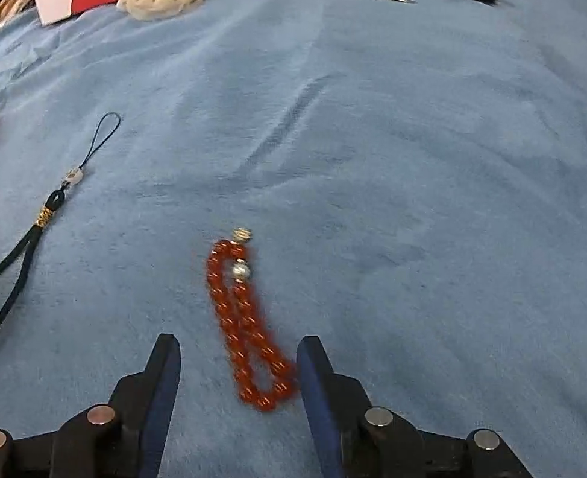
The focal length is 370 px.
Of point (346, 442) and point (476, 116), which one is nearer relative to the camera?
point (346, 442)

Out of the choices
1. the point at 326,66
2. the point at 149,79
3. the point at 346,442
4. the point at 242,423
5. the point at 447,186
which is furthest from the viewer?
the point at 149,79

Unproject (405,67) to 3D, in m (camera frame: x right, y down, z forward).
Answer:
(0.078, -0.112, 0.220)

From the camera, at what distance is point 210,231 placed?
6.91 inches

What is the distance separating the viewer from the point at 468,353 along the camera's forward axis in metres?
0.129

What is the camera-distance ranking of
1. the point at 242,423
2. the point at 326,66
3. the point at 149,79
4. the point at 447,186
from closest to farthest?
1. the point at 242,423
2. the point at 447,186
3. the point at 326,66
4. the point at 149,79

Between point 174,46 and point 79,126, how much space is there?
0.106 meters

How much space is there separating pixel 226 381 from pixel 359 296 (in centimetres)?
6.3

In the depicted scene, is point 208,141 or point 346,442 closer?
point 346,442

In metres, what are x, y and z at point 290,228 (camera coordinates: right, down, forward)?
(-0.001, -0.005, 0.170)

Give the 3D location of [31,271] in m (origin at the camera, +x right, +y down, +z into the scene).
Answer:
(-0.152, 0.019, 0.177)

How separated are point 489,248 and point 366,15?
219 mm

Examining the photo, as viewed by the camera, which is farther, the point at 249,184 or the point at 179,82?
the point at 179,82

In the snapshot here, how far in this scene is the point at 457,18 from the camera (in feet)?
0.820

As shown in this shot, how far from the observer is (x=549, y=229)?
5.92 inches

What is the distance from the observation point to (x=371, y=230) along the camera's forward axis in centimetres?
16.5

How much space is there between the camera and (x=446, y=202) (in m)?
0.167

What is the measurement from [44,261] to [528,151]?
0.284 m

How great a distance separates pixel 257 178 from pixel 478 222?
0.113 metres

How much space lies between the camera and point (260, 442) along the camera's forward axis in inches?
4.78

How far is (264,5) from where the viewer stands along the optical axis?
11.53 inches

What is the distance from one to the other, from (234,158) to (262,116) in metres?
0.035

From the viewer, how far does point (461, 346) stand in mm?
132
